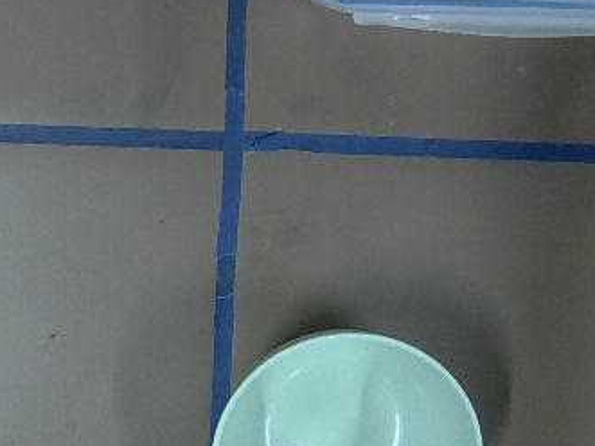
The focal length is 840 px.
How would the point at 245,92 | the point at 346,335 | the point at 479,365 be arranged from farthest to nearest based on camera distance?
the point at 479,365 > the point at 245,92 > the point at 346,335

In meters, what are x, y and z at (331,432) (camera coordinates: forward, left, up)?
(0.468, -0.019, -0.116)

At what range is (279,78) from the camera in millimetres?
442

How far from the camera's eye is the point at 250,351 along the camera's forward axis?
0.462m

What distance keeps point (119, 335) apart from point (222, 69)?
15.4cm

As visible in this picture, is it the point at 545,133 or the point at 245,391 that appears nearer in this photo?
the point at 245,391

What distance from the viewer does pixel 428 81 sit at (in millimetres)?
452

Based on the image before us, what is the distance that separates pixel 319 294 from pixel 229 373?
67 millimetres

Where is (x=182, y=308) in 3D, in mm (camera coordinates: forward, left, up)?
(453, 63, -47)

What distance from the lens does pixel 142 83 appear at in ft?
1.420

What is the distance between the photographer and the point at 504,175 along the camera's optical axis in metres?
0.464

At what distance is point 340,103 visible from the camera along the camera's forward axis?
44.8 centimetres

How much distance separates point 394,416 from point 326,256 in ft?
0.315

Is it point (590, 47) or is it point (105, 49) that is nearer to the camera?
point (105, 49)

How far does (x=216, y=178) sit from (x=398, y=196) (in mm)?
98

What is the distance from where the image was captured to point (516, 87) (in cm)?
45.8

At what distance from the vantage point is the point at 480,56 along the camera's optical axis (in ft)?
1.487

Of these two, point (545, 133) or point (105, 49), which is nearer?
point (105, 49)

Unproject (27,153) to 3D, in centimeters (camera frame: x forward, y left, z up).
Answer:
(43.0, 14.2, 3.7)

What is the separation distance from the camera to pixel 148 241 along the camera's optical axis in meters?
0.445

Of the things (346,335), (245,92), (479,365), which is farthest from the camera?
(479,365)

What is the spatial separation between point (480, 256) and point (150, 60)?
0.679ft

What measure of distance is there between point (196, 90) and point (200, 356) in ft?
0.476
